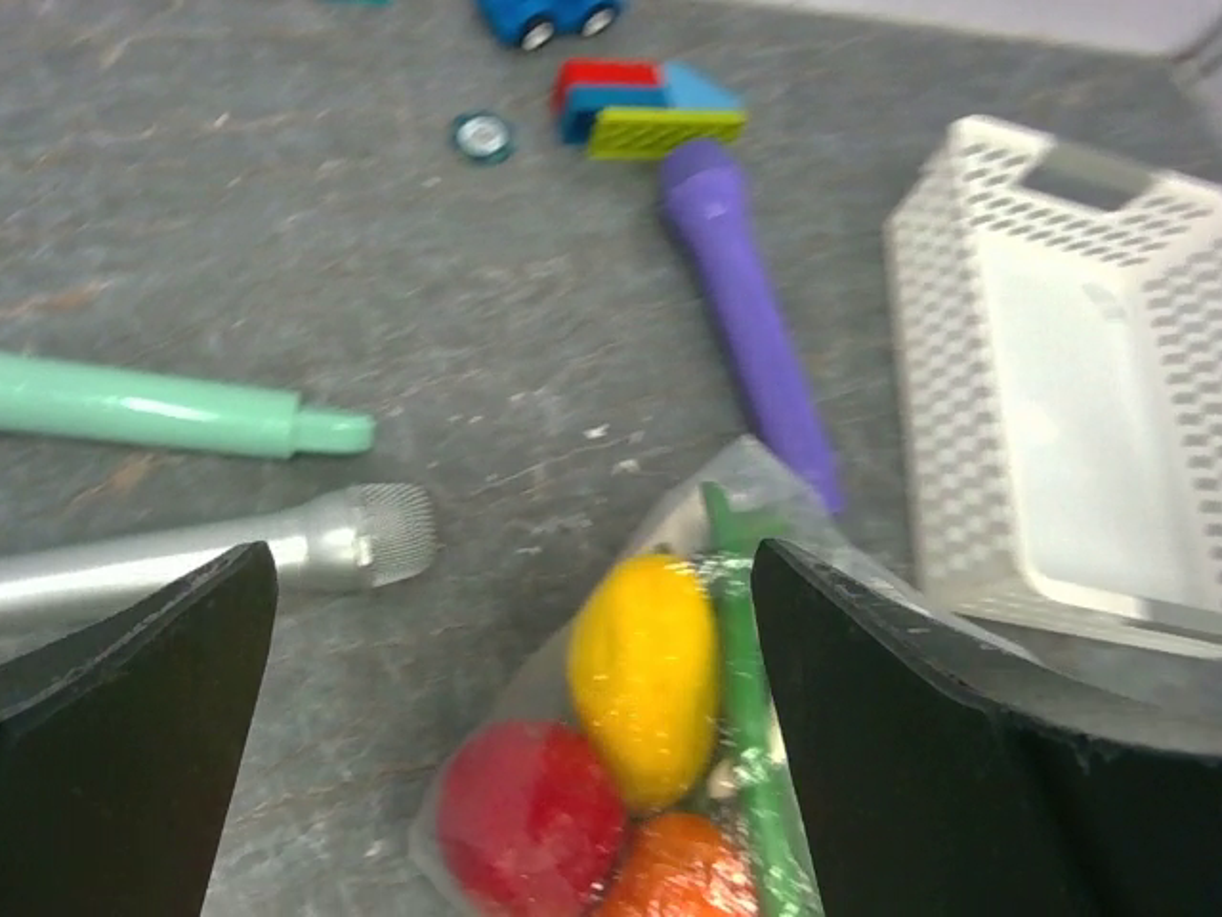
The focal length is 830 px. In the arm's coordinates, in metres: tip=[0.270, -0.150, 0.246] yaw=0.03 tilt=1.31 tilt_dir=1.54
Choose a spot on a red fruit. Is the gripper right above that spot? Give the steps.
Red fruit: at (531, 807)
Where the gripper would land: (399, 721)
Error right in the picture ≈ 0.041 m
Error up in the picture ≈ -0.037 m
Picture right, in the arm's axes = (cos(yaw), sin(yaw)) = (cos(0.03), sin(0.03)) = (1.000, 0.030)
Picture up, in the arm's axes = (-sin(yaw), cos(yaw)) = (-0.030, 1.000)
Move = error right × picture right + error up × picture up = 0.041 × (1.000, 0.030) + (-0.037) × (-0.030, 1.000) = (0.042, -0.036) m
New position = tip + move = (0.270, -0.150) + (0.042, -0.036) = (0.312, -0.186) m
Length of the move = √(0.042² + (-0.036)²) = 0.055 m
Lined up (within 0.02 m)? 0.055 ≥ 0.02, so no
